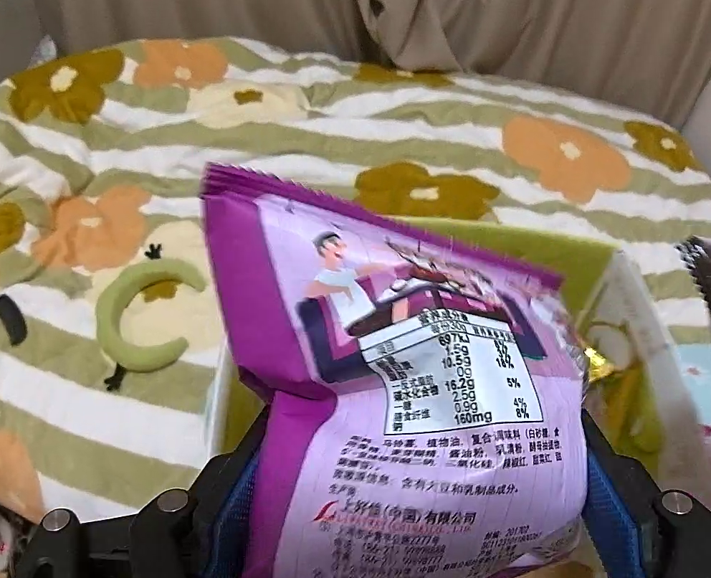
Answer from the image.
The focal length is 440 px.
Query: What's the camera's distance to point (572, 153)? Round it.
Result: About 32in
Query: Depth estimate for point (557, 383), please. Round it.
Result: About 4in
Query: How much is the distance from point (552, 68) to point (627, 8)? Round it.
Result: About 13in
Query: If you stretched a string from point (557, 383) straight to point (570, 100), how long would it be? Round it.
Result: About 47in
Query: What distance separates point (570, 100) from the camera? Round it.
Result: About 40in
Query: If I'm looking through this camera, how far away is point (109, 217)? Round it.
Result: About 28in
